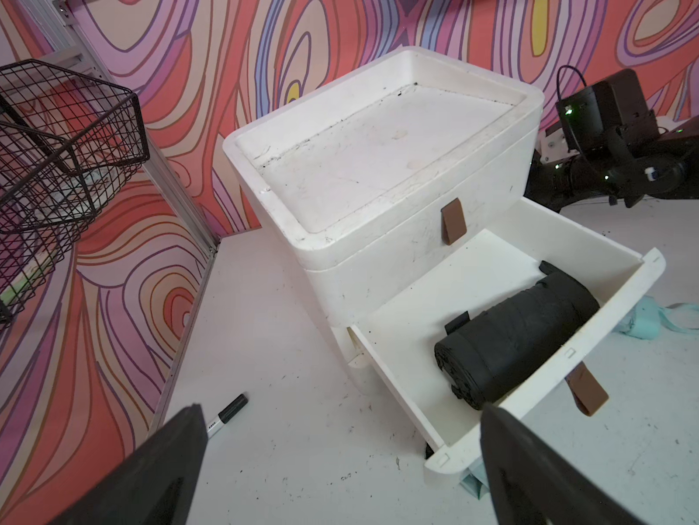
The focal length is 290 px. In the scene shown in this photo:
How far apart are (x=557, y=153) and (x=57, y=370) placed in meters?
0.72

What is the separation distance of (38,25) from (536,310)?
28.71 inches

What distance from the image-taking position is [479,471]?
27.6 centimetres

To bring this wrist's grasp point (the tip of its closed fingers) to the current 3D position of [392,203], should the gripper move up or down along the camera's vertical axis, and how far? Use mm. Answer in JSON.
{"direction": "up", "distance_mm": 91}

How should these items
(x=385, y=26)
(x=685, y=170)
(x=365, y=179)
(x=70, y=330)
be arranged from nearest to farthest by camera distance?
1. (x=365, y=179)
2. (x=685, y=170)
3. (x=70, y=330)
4. (x=385, y=26)

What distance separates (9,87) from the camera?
1.055 ft

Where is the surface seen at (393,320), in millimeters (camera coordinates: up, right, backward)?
(-63, 51, -345)

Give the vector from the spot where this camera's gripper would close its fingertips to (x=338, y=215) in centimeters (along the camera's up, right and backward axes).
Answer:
(8.5, -0.6, -14.4)

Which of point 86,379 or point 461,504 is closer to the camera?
point 461,504

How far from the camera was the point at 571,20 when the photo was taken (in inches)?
19.96

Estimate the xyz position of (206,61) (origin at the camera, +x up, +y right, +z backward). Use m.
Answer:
(0.323, -0.245, -0.489)

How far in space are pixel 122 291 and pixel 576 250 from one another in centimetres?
63.0

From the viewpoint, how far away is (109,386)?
419 millimetres

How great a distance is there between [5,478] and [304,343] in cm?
33.7

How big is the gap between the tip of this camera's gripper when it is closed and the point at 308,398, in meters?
0.33

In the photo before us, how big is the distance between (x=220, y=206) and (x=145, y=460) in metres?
0.68

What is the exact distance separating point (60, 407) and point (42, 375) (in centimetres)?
4.5

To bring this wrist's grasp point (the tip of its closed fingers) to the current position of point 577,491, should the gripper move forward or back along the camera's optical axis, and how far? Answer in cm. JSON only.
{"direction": "back", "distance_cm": 3.2}

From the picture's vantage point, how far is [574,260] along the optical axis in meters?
0.32

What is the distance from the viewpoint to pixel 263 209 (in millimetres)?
247

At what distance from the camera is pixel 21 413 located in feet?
1.03

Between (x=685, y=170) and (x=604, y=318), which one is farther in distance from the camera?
(x=685, y=170)

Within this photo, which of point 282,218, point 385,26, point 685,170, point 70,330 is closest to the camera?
point 282,218

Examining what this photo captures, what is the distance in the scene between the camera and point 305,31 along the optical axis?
0.48 m

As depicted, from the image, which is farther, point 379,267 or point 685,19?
point 685,19

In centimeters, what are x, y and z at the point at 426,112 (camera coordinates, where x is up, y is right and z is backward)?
(15.6, 8.4, -32.5)

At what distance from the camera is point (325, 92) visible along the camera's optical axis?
13.23 inches
